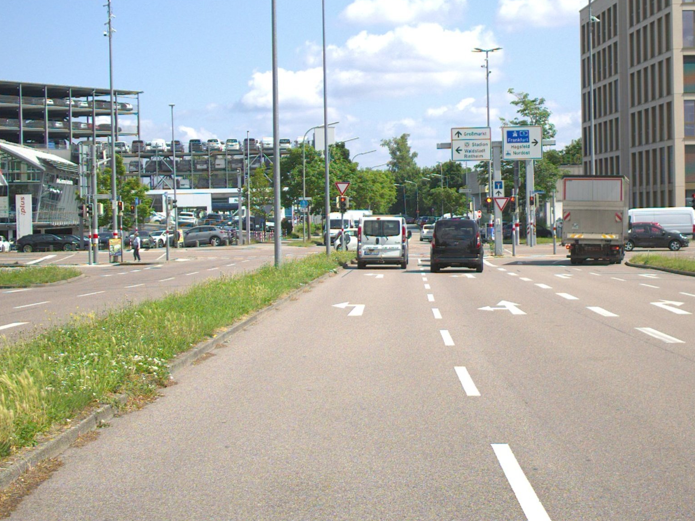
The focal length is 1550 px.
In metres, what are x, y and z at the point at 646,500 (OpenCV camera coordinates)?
(1.69, 1.34, 8.72)

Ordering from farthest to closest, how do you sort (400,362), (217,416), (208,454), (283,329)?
(283,329)
(400,362)
(217,416)
(208,454)

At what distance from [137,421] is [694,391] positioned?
529 centimetres

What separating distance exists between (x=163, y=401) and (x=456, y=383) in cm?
309

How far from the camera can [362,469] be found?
9.85m

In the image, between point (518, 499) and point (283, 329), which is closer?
point (518, 499)

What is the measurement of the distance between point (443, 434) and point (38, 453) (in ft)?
10.1

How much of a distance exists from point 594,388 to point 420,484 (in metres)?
5.55

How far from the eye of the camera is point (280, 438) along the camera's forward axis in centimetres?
1122

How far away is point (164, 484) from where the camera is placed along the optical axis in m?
9.29

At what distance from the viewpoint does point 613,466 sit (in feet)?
32.6

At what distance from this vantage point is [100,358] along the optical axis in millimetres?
14973

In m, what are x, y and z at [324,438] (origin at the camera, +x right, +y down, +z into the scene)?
(-0.17, 1.28, 11.23)

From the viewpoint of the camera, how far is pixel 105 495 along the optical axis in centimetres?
895

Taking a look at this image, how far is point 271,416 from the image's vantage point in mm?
12619

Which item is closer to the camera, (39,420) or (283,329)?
(39,420)

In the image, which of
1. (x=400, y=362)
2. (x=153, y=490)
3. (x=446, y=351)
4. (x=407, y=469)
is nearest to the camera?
(x=153, y=490)

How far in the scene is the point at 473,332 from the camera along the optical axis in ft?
74.4

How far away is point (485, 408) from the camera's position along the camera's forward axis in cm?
1304

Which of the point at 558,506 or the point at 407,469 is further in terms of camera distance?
the point at 407,469

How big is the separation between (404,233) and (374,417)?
1776 inches

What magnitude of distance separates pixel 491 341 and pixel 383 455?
1005 centimetres

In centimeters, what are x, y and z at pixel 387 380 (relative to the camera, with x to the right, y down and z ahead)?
(40, 119, 1543)
